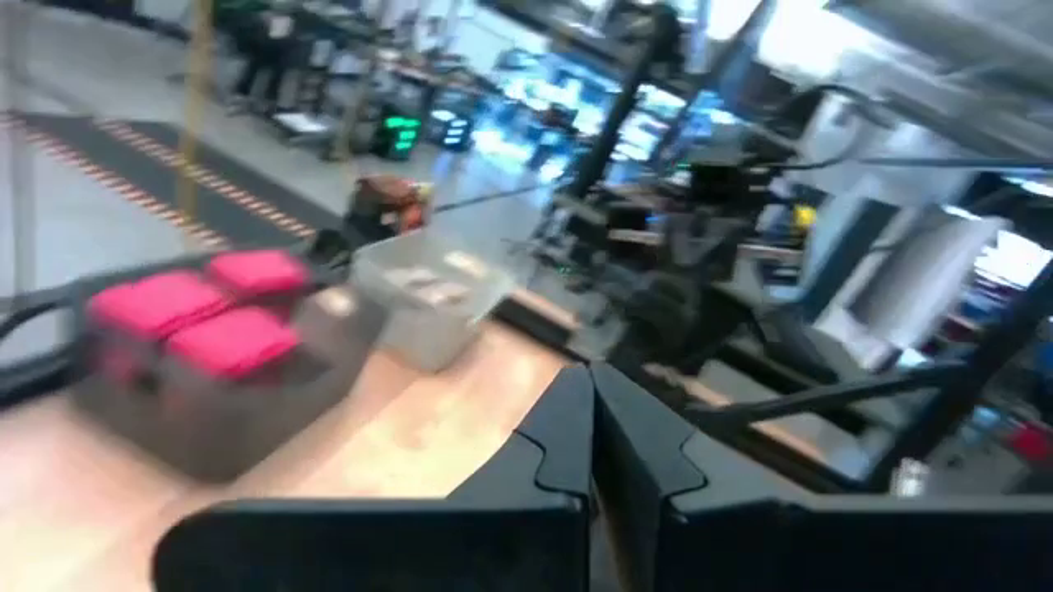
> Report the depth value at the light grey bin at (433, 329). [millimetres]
533 mm.
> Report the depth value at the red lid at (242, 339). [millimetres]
324 mm.
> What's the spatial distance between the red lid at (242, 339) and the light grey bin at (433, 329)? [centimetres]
22.4 cm.
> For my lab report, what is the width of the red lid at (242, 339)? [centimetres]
6.4 cm.
